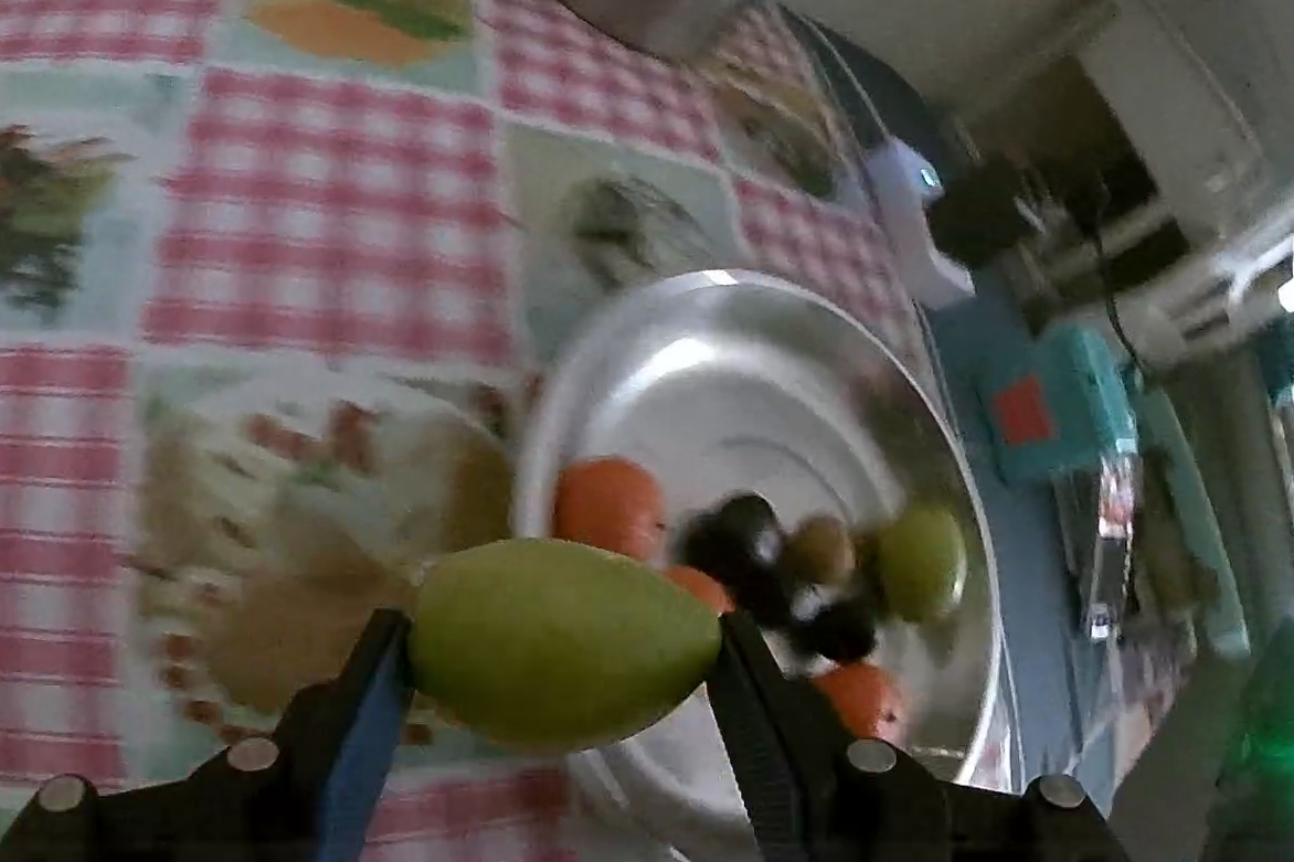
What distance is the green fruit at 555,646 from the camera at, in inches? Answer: approx. 3.9 in
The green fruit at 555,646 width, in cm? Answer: approx. 4.7 cm
